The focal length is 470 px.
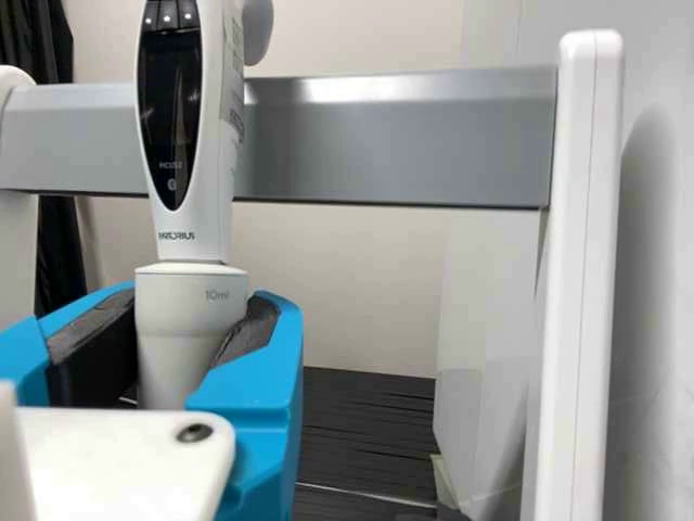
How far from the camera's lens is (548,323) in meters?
0.159

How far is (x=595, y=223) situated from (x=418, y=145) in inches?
2.59

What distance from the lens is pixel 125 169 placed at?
8.26 inches

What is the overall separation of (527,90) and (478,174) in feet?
0.107

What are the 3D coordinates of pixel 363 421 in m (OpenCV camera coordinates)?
(0.022, 0.207, 0.611)

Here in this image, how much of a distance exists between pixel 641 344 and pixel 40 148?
10.66 inches

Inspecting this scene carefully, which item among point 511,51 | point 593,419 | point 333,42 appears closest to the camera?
point 593,419

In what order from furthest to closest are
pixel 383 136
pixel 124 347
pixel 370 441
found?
1. pixel 370 441
2. pixel 383 136
3. pixel 124 347

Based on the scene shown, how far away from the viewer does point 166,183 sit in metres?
0.114

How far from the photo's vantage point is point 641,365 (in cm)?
18.2

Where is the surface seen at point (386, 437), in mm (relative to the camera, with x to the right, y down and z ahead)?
(48, 214, 576)

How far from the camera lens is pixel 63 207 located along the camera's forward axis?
1020 mm

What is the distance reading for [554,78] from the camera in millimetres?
165

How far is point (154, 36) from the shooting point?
11.1 cm

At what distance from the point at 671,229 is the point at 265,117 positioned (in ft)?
0.508

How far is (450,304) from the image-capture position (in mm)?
452

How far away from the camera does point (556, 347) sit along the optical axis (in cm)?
15.6

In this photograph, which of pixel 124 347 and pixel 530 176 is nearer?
pixel 124 347

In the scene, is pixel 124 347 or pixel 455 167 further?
pixel 455 167

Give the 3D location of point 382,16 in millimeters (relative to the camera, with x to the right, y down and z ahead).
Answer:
(62, -423, 825)

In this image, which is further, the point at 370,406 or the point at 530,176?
the point at 370,406

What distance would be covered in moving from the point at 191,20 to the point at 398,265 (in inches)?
31.92
